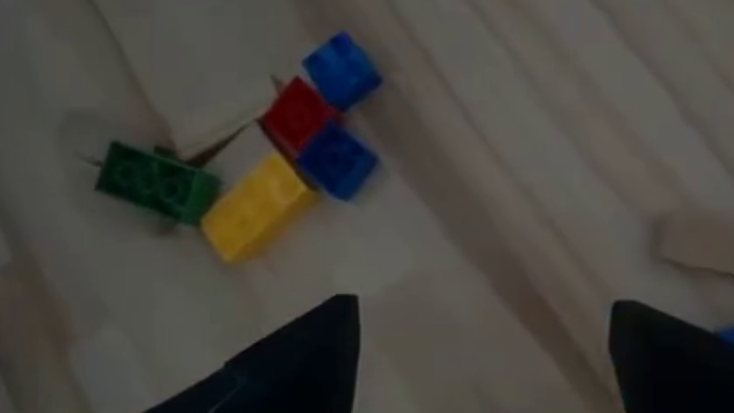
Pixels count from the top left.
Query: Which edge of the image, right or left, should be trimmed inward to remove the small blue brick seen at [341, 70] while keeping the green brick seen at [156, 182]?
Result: right
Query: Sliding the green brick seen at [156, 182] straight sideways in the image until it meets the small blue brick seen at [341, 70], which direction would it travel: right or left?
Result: right
